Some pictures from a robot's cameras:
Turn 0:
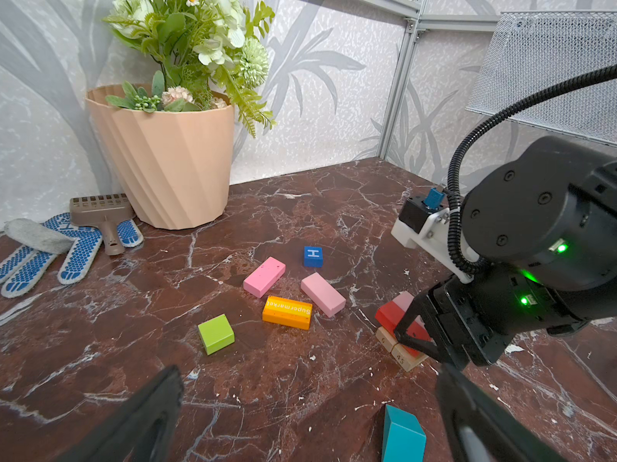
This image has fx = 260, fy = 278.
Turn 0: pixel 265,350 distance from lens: 29.2 cm
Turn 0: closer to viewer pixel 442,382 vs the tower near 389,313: pixel 442,382
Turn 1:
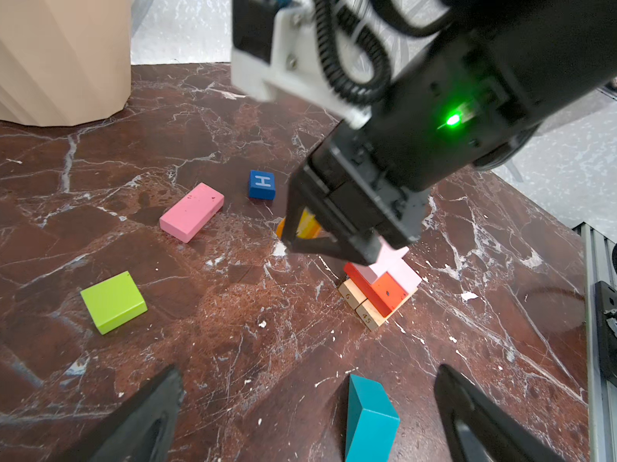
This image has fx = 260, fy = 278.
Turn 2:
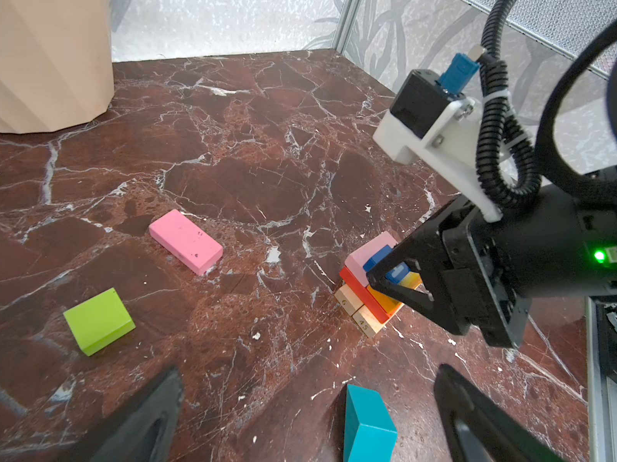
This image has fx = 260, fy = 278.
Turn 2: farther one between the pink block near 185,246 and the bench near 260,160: the bench
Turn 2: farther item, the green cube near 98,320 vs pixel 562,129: pixel 562,129
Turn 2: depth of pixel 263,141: 37.5 cm
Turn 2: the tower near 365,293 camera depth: 24.2 cm
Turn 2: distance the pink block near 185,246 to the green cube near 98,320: 7.6 cm
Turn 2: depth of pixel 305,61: 60.0 cm
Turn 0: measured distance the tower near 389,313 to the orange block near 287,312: 12.4 cm
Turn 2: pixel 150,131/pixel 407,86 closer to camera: pixel 407,86
